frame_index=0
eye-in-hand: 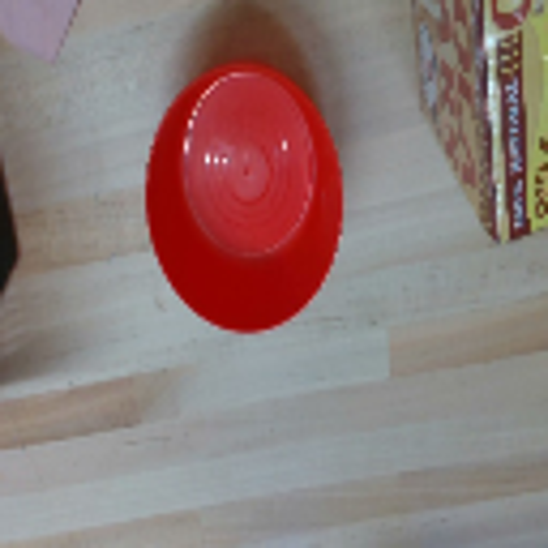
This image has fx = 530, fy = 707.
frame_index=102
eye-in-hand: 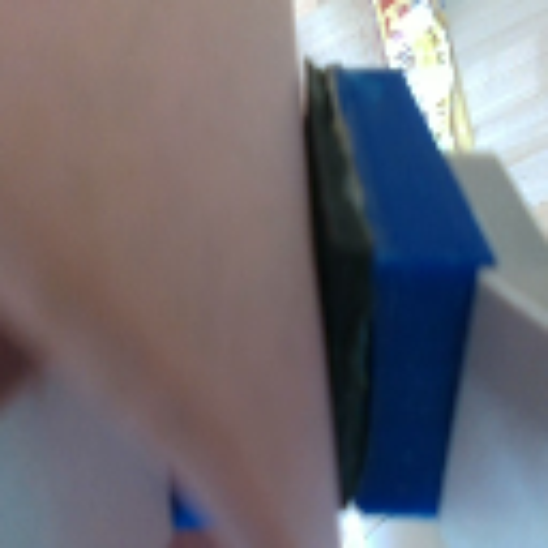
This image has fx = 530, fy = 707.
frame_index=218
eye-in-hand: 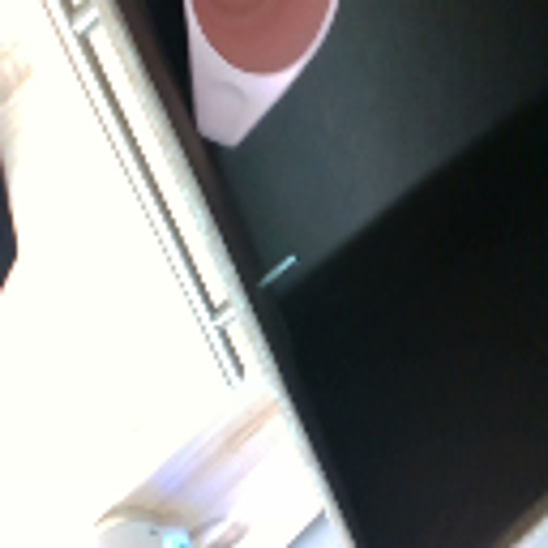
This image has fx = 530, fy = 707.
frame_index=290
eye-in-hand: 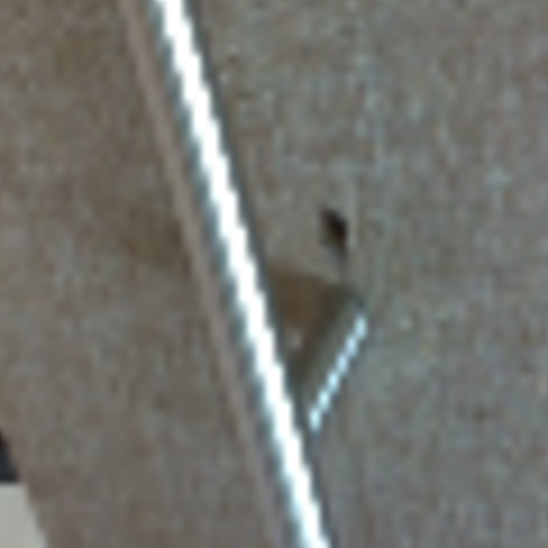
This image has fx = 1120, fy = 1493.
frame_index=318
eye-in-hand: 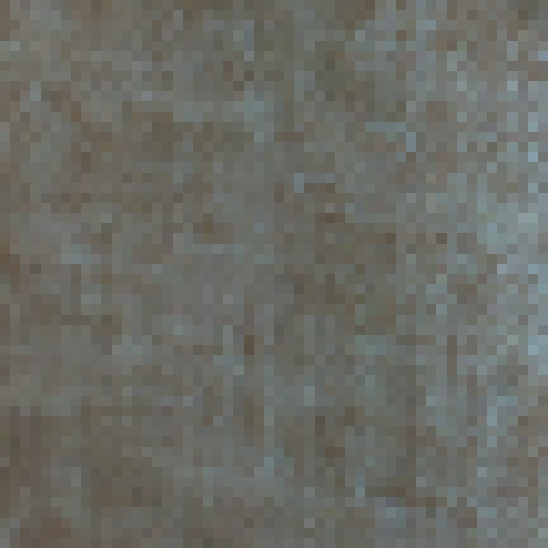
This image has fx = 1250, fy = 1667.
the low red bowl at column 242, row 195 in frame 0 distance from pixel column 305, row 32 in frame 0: 83 mm
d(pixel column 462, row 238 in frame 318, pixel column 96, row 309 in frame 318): 33 mm
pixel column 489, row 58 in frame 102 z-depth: 435 mm
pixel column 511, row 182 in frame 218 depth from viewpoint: 421 mm
